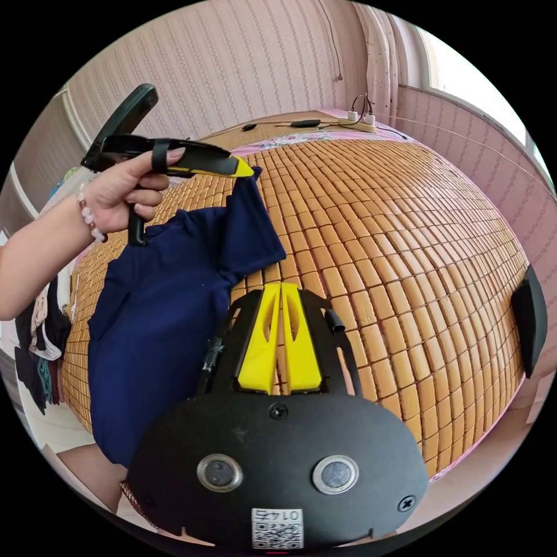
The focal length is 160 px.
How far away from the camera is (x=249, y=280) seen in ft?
0.707

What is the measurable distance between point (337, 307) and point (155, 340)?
26.0 cm

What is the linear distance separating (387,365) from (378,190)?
12.16 inches

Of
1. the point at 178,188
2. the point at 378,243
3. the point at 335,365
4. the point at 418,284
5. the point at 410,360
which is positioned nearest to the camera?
the point at 335,365

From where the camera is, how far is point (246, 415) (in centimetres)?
4.2

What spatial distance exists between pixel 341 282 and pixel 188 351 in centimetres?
20.8

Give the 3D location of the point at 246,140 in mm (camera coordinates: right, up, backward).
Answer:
(-159, 686, -590)

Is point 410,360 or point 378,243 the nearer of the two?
point 410,360

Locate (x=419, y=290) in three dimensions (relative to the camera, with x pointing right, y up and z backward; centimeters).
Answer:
(17.7, -0.8, -16.0)

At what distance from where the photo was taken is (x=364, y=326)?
0.523ft

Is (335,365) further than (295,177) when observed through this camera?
No

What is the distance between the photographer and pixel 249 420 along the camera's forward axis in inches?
1.60

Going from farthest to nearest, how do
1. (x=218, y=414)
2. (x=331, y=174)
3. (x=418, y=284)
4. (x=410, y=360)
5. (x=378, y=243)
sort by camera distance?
(x=331, y=174) > (x=378, y=243) > (x=418, y=284) > (x=410, y=360) > (x=218, y=414)

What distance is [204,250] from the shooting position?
255mm

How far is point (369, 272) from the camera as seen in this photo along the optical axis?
185 mm

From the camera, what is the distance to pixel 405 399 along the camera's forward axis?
0.112m

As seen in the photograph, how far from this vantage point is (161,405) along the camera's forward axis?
5.80 inches

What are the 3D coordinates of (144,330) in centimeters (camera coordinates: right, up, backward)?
(-22.1, -7.7, -20.6)

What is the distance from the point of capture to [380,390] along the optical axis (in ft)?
0.409

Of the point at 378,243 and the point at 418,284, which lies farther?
the point at 378,243

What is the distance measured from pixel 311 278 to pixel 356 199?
0.605ft

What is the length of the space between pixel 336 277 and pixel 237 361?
0.525 ft
